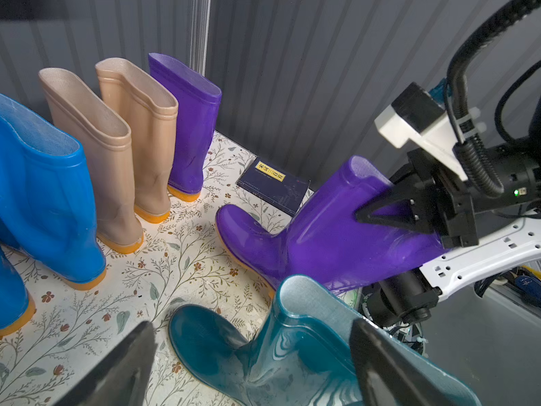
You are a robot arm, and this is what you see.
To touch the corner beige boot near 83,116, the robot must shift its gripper 195 mm left, 48 mm up and 218 mm forward.
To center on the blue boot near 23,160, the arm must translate left.
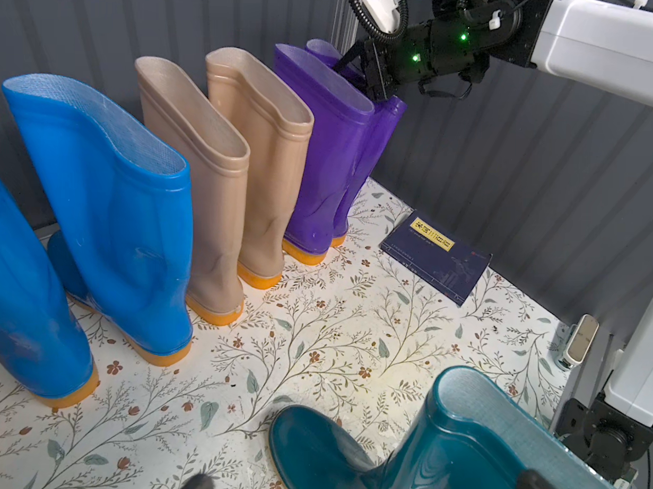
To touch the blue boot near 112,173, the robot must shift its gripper 196 mm left, 35 mm up and 226 mm forward.
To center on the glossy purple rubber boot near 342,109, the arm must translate left.
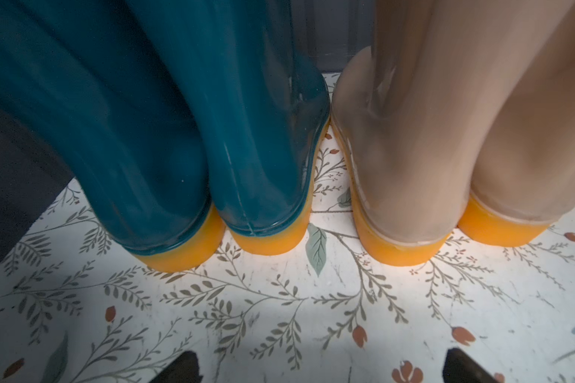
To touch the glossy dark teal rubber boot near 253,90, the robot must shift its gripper 24 mm left, 86 mm up and 41 mm forward.
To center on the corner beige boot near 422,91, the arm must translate right.
